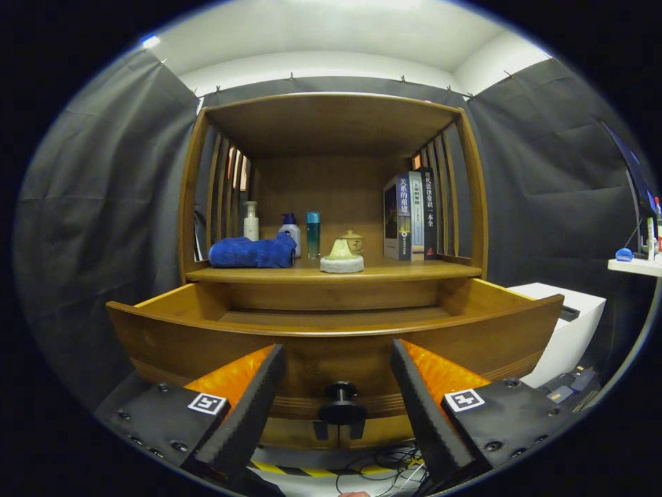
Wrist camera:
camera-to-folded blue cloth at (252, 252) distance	42cm
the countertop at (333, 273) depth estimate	38cm
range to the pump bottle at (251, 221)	64cm
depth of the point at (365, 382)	16cm
